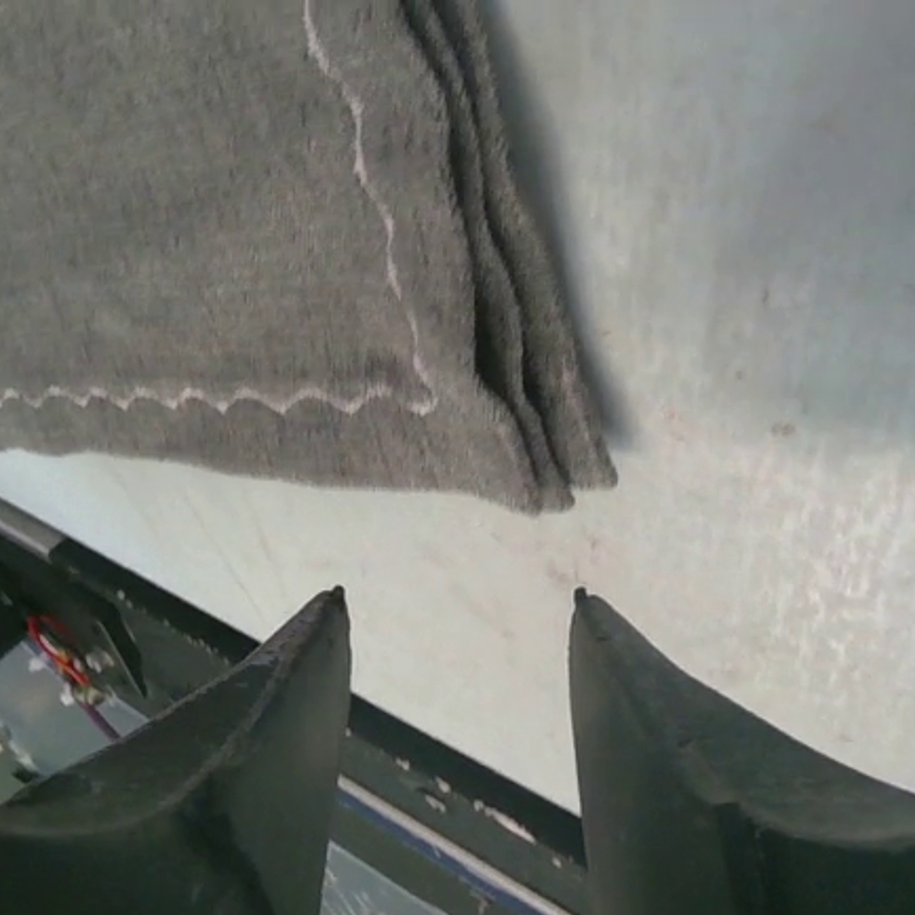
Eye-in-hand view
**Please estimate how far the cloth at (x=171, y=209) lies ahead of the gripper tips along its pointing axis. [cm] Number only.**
9

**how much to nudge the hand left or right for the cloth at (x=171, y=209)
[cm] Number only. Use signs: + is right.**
-6

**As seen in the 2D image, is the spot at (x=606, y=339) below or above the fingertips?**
above

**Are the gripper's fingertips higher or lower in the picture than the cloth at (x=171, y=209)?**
lower

